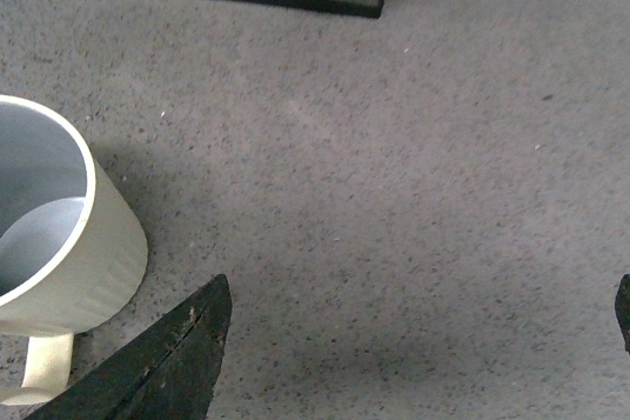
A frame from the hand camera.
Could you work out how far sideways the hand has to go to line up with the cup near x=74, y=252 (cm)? left by 11.3 cm
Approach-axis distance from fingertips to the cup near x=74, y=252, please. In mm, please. 51 mm
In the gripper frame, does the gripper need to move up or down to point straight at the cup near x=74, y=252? down
